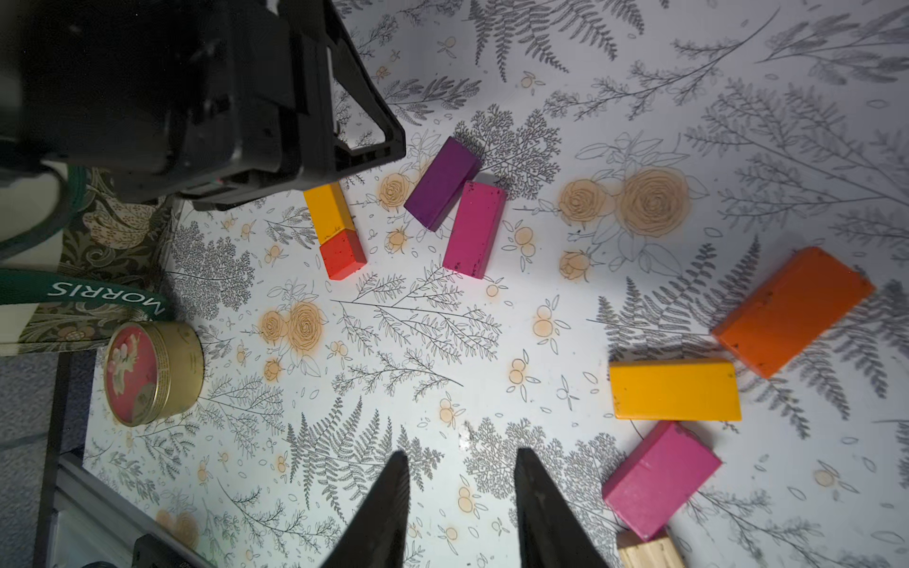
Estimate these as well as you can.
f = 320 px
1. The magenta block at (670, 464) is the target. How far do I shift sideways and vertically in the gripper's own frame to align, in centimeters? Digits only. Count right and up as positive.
12, -7
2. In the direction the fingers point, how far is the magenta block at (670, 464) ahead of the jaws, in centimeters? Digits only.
5
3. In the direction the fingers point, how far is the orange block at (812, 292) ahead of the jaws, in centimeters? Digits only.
8
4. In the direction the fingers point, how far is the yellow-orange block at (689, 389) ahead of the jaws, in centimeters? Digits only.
7
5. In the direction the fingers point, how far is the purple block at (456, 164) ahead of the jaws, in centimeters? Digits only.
18
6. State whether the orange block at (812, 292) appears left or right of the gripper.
right
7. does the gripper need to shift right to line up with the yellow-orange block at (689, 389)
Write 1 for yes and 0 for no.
1
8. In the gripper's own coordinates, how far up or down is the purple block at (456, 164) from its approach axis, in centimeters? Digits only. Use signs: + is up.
6
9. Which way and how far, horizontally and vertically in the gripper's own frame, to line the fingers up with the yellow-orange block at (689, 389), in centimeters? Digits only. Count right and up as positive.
12, -4
